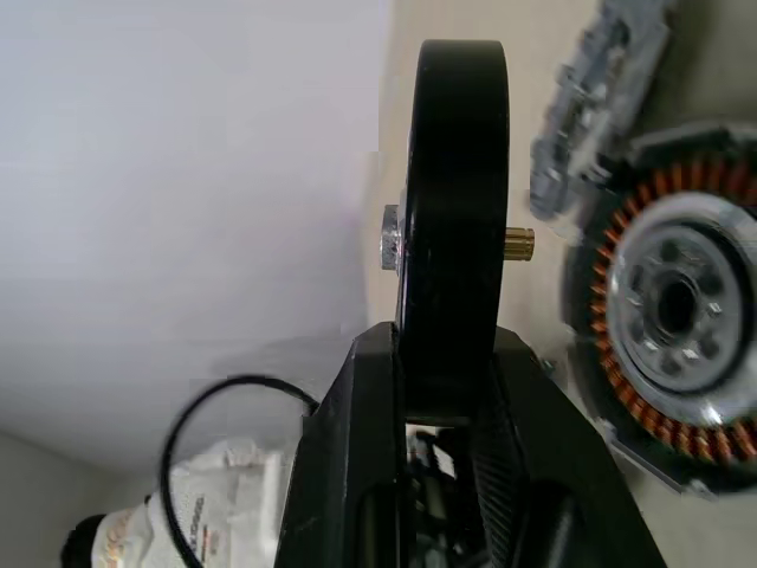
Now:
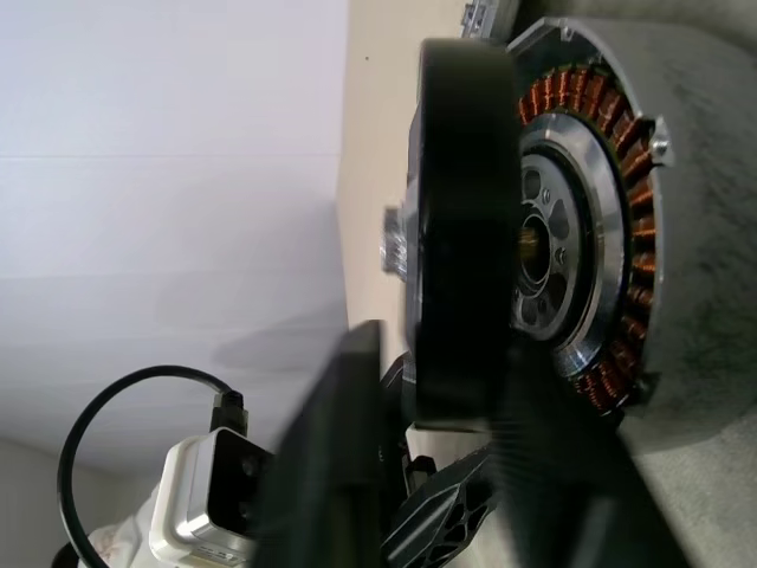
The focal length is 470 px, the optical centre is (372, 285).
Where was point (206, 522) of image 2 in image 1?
hidden
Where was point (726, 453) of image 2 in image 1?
out of view
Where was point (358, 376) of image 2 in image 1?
on the gripper
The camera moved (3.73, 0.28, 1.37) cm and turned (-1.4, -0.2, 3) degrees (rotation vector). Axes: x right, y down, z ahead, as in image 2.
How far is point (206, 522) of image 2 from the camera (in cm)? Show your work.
Match in image 1: hidden, so can't triangulate
Depth ≈ 16.5 cm
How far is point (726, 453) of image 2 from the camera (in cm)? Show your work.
Match in image 1: out of view, so can't triangulate
Depth ≈ 8.9 cm
